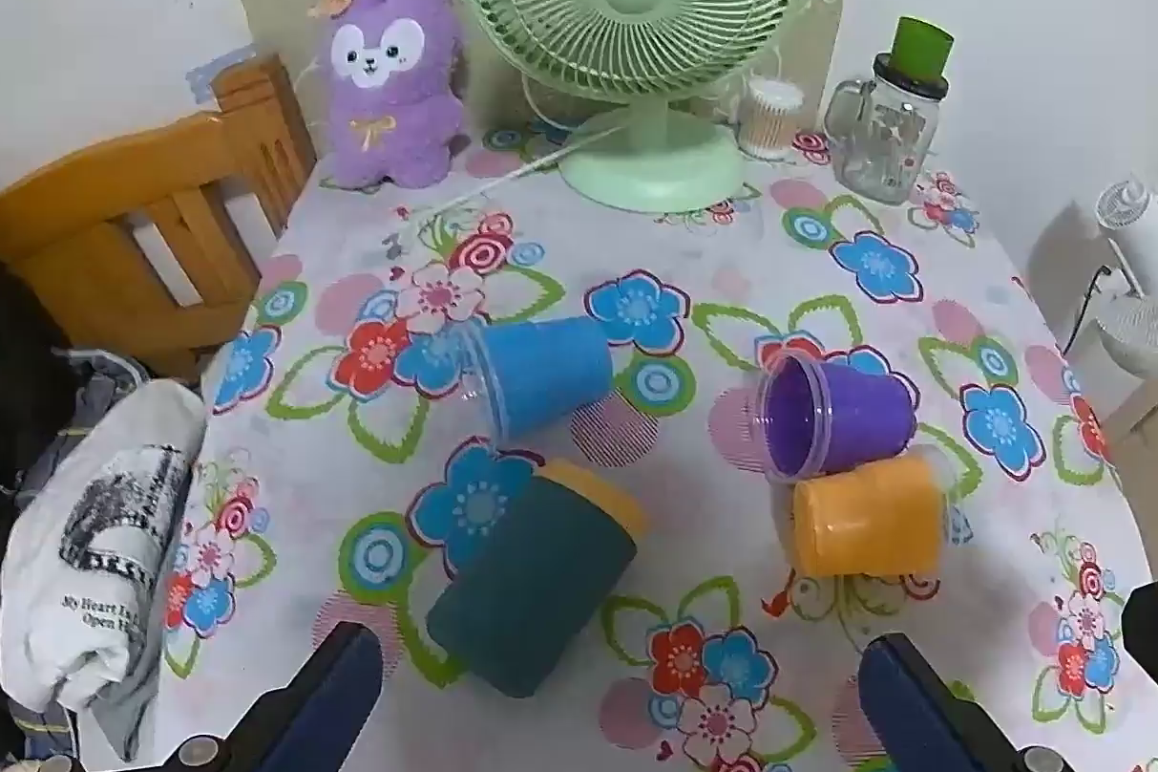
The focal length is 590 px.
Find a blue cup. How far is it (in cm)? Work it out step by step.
Pixel: (534, 370)
Edge pixels: (465, 382), (612, 375)
Size in pixels = √((612 - 465)² + (382 - 375)²) = 147 px
Physical size ≈ 8.8 cm
Depth = focal length × physical size / size in pixels = 590 × 8.8 / 147 = 35.3 cm
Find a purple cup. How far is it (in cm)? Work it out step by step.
Pixel: (826, 418)
Edge pixels: (821, 360), (842, 471)
Size in pixels = √((842 - 821)² + (471 - 360)²) = 113 px
Physical size ≈ 6.3 cm
Depth = focal length × physical size / size in pixels = 590 × 6.3 / 113 = 32.9 cm
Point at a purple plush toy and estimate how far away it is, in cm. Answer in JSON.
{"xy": [390, 25], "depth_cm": 38.9}
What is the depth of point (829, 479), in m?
0.304
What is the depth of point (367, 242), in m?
0.469
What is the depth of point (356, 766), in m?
0.269
